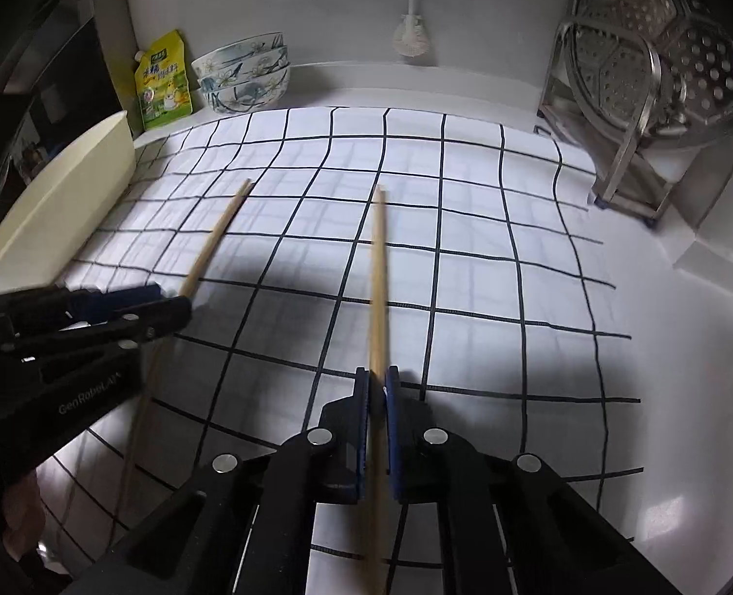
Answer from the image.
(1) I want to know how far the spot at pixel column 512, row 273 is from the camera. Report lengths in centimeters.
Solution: 15.4
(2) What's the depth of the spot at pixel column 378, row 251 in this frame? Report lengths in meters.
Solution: 0.168
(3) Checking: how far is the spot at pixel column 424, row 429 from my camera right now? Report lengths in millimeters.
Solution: 82
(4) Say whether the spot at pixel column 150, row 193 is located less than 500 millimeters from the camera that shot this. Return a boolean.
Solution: True
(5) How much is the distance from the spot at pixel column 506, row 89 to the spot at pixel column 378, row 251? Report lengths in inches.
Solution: 13.7
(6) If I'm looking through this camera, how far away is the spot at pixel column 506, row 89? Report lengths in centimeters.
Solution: 30.5
